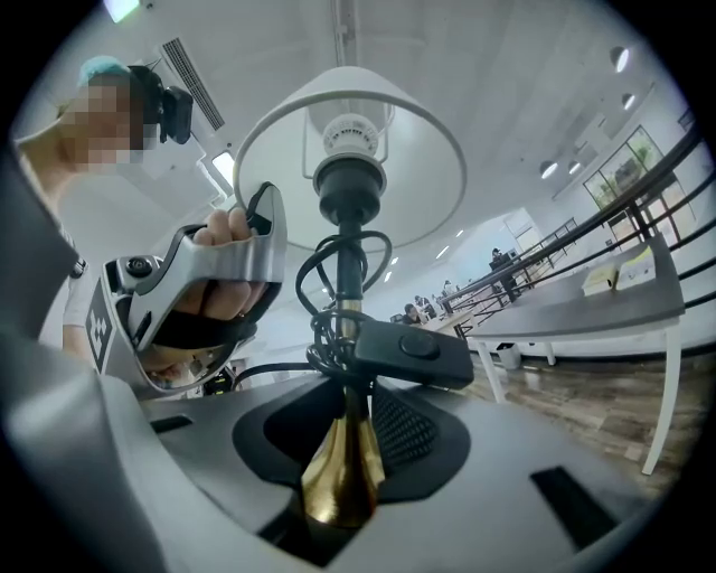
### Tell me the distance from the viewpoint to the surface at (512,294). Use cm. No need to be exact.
Looks like 145 cm.

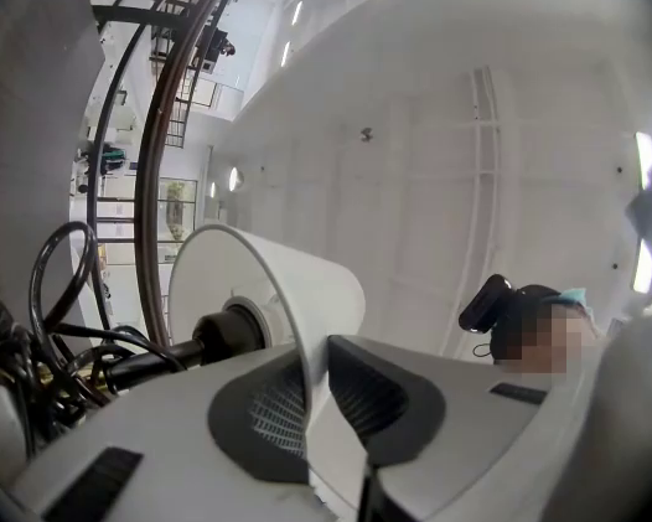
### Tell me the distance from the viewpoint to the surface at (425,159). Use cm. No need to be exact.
Looks like 203 cm.

